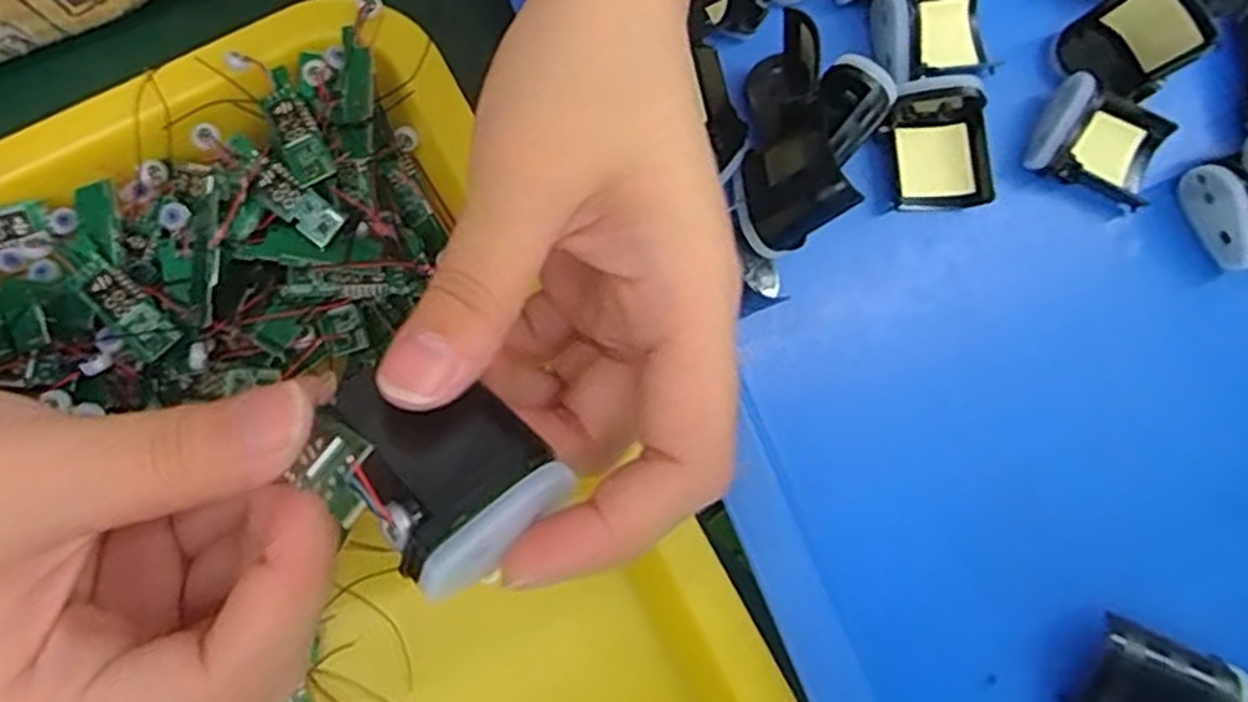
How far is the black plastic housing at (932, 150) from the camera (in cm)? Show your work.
Edges: (939, 76), (938, 209)
Actual size ≈ 4.5 cm
Apparent size = √((939 - 938)² + (209 - 76)²) = 133 px
Focal length ≈ 830 px
Depth = focal length × actual size / apparent size = 830 × 4.5 / 133 = 28.1 cm
